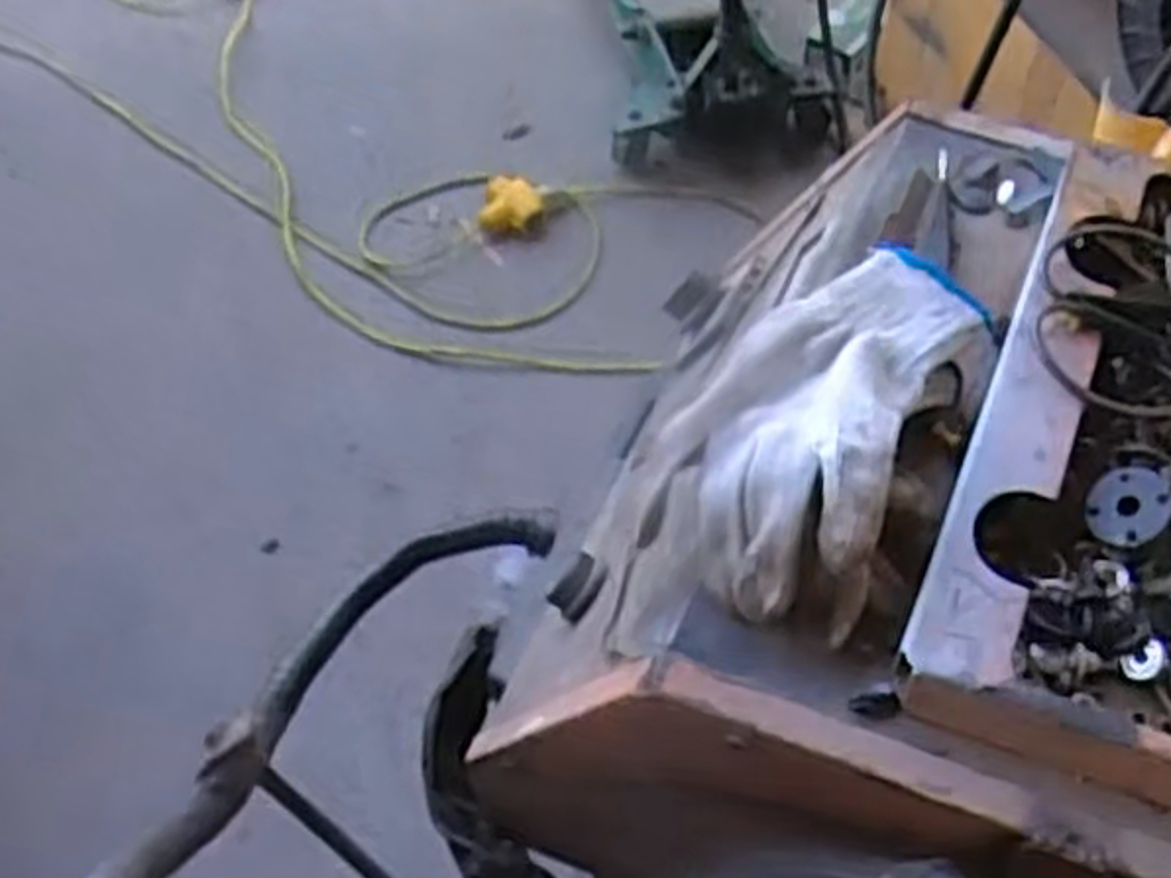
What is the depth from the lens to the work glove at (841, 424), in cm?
55.2
